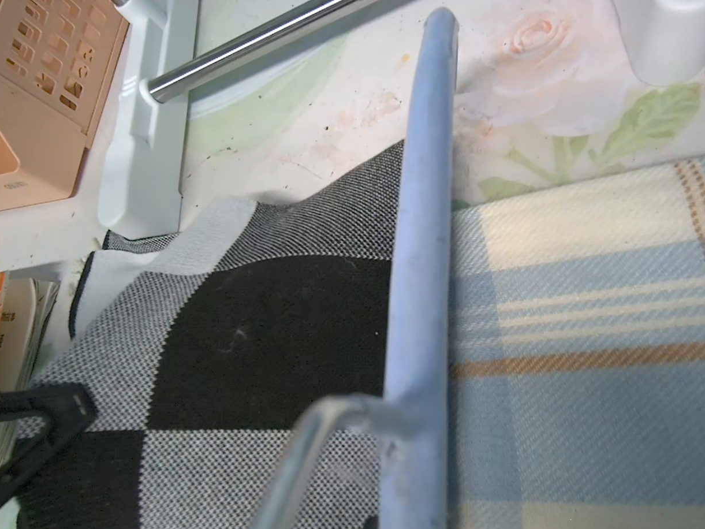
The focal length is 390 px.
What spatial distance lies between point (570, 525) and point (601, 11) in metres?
0.270

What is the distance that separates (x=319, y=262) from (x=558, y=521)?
15.3 centimetres

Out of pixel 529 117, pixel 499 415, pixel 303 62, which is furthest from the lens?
pixel 303 62

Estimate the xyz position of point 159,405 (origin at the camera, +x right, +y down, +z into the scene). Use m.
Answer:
(-0.088, 0.062, 0.186)

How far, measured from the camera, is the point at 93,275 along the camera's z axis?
0.335m

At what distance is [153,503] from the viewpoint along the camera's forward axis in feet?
0.558

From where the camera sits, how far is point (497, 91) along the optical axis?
252mm

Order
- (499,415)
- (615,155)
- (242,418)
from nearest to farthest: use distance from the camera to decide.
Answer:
(499,415), (242,418), (615,155)

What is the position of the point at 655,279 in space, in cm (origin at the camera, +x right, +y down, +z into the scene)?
(12.7, 0.6, 15.0)

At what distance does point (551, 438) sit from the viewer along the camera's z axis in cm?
14.7

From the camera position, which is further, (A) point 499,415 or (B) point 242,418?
(B) point 242,418

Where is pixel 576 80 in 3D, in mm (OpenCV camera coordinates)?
(134, -101, 230)

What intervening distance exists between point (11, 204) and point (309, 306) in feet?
1.408

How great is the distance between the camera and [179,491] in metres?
0.170

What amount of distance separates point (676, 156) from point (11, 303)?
1.670ft

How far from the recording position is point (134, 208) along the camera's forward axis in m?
0.316

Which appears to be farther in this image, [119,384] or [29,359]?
[29,359]

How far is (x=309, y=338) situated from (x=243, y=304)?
0.046 meters

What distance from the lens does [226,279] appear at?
0.773 feet

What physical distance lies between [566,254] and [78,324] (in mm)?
340

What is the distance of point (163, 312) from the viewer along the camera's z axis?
22.3 cm

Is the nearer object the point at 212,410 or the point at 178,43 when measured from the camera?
the point at 212,410

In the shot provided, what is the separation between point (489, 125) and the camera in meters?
0.246
